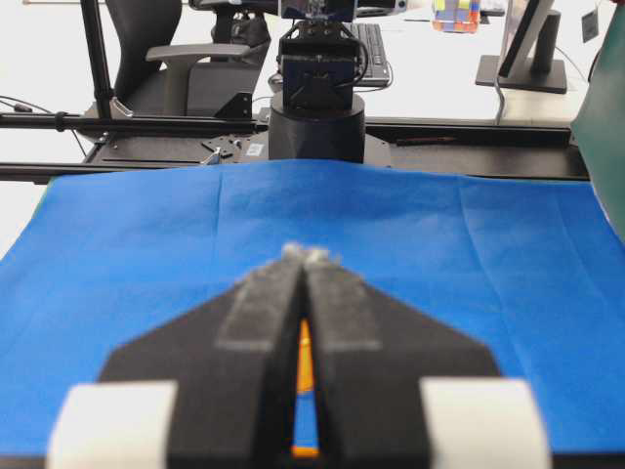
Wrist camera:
The spot at pixel (520, 137) appears at a camera distance of 0.959 m.
From the camera's viewpoint, the farther of the spot at pixel (21, 26) and the spot at pixel (491, 267) is the spot at pixel (21, 26).
By my estimate, the spot at pixel (81, 206) is 0.755 m from the camera.
The camera's distance to the spot at pixel (154, 229) comes out to 0.719 m.
The spot at pixel (21, 26) lies at a distance from the spot at pixel (491, 267) of about 2.478 m.
Between the spot at pixel (433, 248) and the spot at pixel (571, 365), the lens is nearest to the spot at pixel (571, 365).
